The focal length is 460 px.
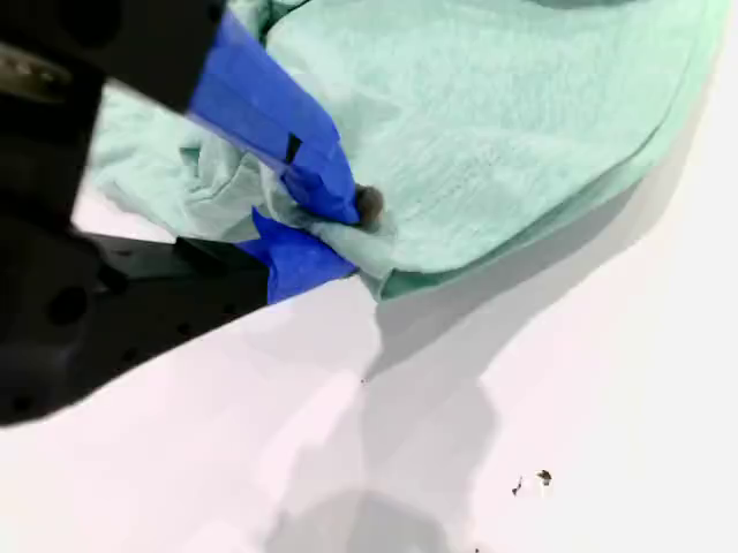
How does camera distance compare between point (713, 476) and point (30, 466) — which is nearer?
point (713, 476)

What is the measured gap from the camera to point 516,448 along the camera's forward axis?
11.6cm

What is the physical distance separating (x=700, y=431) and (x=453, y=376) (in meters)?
0.06

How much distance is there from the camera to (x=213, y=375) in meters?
0.17

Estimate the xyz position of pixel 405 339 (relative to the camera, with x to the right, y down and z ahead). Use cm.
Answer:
(1.0, 1.8, 14.2)

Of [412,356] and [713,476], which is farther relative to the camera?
[412,356]

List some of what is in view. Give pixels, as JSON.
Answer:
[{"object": "fabric", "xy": [496, 128]}]

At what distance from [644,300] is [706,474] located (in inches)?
1.63

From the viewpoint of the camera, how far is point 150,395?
188 millimetres

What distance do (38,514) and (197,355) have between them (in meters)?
0.10

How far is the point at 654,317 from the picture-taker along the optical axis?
113 millimetres

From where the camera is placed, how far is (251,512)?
0.14 metres

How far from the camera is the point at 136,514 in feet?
0.54

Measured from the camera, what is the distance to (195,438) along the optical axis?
0.545 ft

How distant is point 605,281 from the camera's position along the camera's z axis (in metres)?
0.12

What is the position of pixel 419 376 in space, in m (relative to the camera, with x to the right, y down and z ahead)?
(0.014, 0.028, 0.135)

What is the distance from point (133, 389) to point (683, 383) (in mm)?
199

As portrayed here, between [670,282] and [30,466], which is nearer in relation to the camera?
[670,282]
